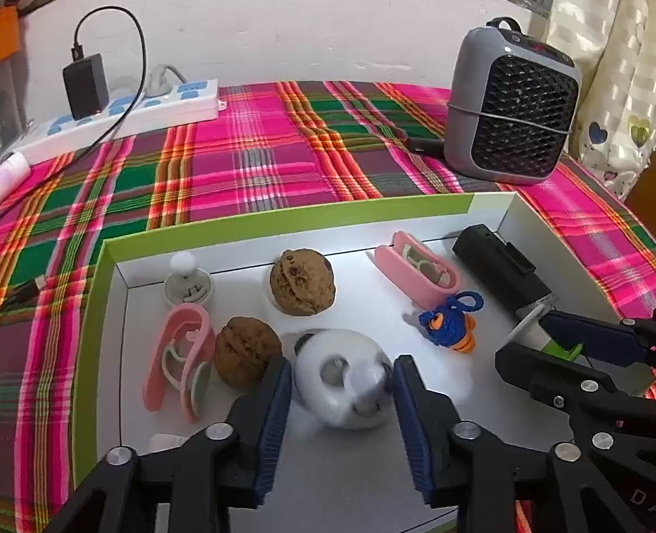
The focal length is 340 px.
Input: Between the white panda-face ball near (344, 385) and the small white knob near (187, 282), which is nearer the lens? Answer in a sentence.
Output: Looking at the small white knob near (187, 282) and the white panda-face ball near (344, 385), what sits nearer the lens is the white panda-face ball.
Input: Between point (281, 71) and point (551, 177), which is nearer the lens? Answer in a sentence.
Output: Looking at point (551, 177) and point (281, 71), what sits nearer the lens is point (551, 177).
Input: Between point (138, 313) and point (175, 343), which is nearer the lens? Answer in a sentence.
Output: Looking at point (175, 343) and point (138, 313), what sits nearer the lens is point (175, 343).
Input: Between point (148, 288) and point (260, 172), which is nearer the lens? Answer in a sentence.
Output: Looking at point (260, 172) and point (148, 288), what sits nearer the lens is point (148, 288).
